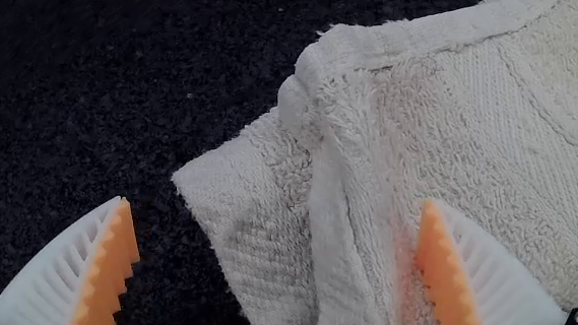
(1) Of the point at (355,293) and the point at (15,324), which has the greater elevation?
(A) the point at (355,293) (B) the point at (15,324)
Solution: B
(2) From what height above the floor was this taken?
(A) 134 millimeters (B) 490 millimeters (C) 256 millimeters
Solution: A
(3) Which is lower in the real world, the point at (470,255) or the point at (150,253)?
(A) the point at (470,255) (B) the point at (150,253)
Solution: B
